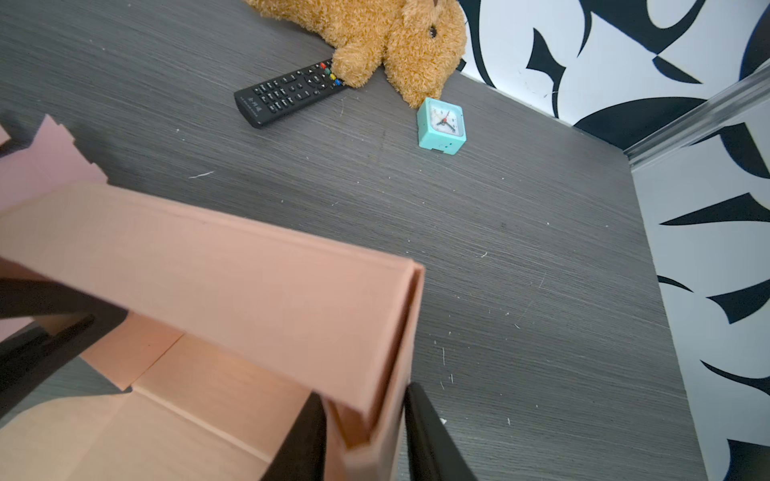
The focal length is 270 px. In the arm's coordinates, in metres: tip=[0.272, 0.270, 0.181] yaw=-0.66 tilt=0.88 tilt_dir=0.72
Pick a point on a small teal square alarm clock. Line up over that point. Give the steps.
Small teal square alarm clock: at (439, 116)
Spot straight below the gripper: (323, 375)
Error right in the picture ≈ 0.139 m
Error up in the picture ≈ 0.304 m
Picture right, in the arm's axes = (cos(yaw), sin(yaw)) = (cos(-0.66), sin(-0.66)) = (0.790, -0.613)
Picture up, in the arm's axes = (-sin(yaw), cos(yaw)) = (0.613, 0.790)
Move = error right × picture right + error up × picture up = 0.139 × (0.790, -0.613) + 0.304 × (0.613, 0.790) = (0.296, 0.155) m
New position = tip + move = (0.272, 0.270) + (0.296, 0.155) = (0.568, 0.425) m
Length of the move = √(0.296² + 0.155²) = 0.334 m
Lined up already (within 0.02 m)? 0.334 ≥ 0.02, so no
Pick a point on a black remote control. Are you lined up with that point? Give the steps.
Black remote control: at (276, 97)
Spot straight below the gripper: (323, 375)
Error right in the picture ≈ -0.073 m
Error up in the picture ≈ 0.279 m
Picture right, in the arm's axes = (cos(yaw), sin(yaw)) = (cos(-0.66), sin(-0.66)) = (0.790, -0.613)
Picture up, in the arm's axes = (-sin(yaw), cos(yaw)) = (0.613, 0.790)
Move = error right × picture right + error up × picture up = -0.073 × (0.790, -0.613) + 0.279 × (0.613, 0.790) = (0.113, 0.265) m
New position = tip + move = (0.272, 0.270) + (0.113, 0.265) = (0.385, 0.535) m
Length of the move = √(0.113² + 0.265²) = 0.288 m
Lined up (within 0.02 m)? 0.288 ≥ 0.02, so no
